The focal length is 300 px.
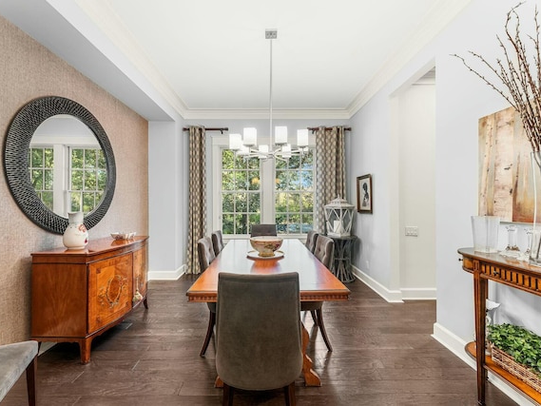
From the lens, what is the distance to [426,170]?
3.93 m

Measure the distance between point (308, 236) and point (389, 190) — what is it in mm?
1168

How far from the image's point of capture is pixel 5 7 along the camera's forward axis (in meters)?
2.01

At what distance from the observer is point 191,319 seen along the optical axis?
10.6 ft

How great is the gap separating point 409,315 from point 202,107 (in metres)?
4.34

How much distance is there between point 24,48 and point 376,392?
359cm

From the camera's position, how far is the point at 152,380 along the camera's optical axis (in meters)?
2.14

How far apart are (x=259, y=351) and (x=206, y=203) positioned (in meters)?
4.02

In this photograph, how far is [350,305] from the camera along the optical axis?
12.0 ft

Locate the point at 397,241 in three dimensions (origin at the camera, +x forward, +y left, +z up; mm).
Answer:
(3833, -1593, -477)

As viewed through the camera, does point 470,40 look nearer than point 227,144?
Yes

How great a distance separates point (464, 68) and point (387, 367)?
2.38m

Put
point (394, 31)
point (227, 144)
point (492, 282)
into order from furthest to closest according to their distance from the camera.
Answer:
point (227, 144)
point (394, 31)
point (492, 282)

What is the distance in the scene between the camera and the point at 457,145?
8.15 feet

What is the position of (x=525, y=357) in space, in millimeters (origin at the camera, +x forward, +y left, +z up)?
(1612, -1330, -810)

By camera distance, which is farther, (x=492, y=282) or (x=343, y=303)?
(x=343, y=303)

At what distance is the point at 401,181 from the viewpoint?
12.9 feet

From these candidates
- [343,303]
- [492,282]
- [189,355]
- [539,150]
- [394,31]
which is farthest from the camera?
[343,303]

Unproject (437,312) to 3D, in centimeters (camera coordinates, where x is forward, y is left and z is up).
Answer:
(281, -153, -100)

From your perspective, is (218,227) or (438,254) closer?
(438,254)

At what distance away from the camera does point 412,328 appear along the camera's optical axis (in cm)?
303

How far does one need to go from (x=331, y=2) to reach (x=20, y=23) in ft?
7.83

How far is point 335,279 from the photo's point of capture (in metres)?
2.05
